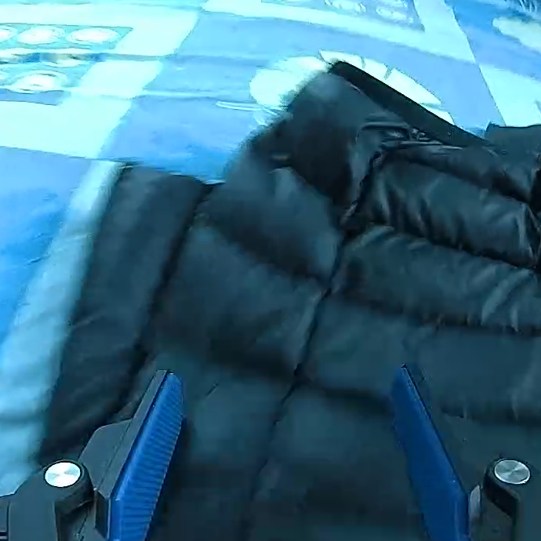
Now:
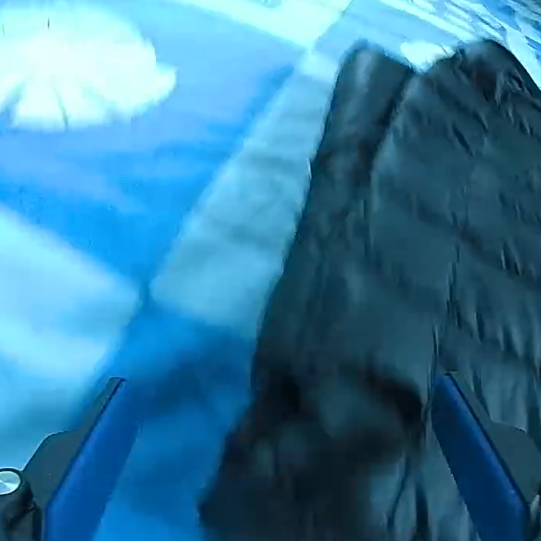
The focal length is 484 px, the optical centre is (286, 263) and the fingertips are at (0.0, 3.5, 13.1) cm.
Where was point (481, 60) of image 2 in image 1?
[317, 127]
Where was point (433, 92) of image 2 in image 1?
[227, 240]
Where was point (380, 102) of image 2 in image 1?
[150, 273]
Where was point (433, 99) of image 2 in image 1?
[228, 253]
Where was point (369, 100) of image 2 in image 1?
[133, 275]
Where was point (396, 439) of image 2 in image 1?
out of view
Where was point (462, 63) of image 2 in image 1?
[285, 148]
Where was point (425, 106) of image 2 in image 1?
[216, 267]
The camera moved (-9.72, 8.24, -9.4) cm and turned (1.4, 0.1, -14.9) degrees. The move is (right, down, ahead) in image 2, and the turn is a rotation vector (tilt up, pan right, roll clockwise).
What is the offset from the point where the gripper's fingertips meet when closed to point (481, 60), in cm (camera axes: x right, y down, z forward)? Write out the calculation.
Match in image 1: (317, 127)
Lens distortion: too large to triangulate
Estimated depth ≈ 26.9 cm
Right of the camera ≈ 12.3 cm
Down from the camera ≈ -12.8 cm
Offset = (right, down, depth) - fingertips = (12.3, -12.8, 26.9) - (0.0, 3.5, 13.1) = (12.3, -16.3, 13.8) cm
Between the fingers? no
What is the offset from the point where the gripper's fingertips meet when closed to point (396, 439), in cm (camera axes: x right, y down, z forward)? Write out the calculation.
Match in image 1: out of view, so can't triangulate
Estimated depth ≈ 13.1 cm
Right of the camera ≈ 3.2 cm
Down from the camera ≈ 5.1 cm
Offset = (right, down, depth) - fingertips = (3.2, 5.1, 13.1) - (0.0, 3.5, 13.1) = (3.2, 1.6, 0.0) cm
Between the fingers? maybe
